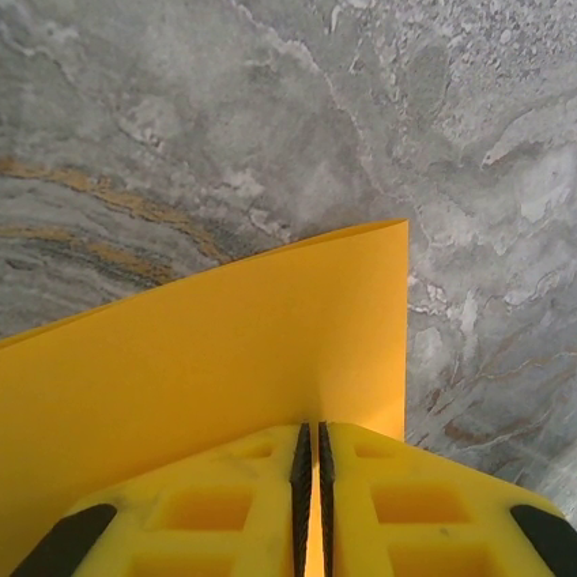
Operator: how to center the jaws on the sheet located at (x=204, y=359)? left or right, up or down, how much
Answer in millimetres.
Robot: 16 left, then 24 up
